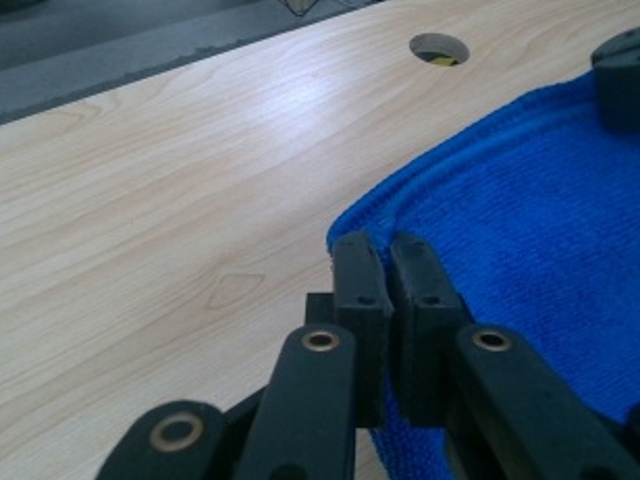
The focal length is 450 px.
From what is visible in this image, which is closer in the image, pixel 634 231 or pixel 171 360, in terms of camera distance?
pixel 634 231

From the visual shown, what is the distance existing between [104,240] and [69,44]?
1434mm

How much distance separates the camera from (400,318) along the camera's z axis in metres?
0.08

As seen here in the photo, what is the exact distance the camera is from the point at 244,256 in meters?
0.23

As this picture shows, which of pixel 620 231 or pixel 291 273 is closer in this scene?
pixel 620 231

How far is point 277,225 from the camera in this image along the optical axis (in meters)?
0.24

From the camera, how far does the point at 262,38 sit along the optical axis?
145.5 cm

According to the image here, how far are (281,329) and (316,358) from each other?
14.5 centimetres

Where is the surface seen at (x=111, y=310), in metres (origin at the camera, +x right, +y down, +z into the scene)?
(-0.097, 0.033, 0.211)

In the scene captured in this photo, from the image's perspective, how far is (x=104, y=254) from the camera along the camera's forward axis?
229 millimetres

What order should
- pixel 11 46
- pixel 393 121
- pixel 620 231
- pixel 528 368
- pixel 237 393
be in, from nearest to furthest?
pixel 528 368
pixel 620 231
pixel 237 393
pixel 393 121
pixel 11 46

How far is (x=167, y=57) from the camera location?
4.465 ft

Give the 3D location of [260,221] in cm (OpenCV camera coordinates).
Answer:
(-3.2, -1.0, 24.6)

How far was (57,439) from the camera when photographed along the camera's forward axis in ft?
0.58

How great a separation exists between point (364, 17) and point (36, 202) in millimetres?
294

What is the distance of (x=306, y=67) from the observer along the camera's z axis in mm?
338

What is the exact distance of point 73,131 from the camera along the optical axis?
11.12 inches

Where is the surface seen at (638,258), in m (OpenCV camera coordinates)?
(0.106, 0.006, 0.146)

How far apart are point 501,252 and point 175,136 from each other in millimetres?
224

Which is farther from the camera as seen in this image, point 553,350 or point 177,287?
point 177,287

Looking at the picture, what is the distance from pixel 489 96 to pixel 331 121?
123mm

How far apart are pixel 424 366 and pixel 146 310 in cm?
16.8

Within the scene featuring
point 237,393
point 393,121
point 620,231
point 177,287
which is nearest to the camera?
point 620,231
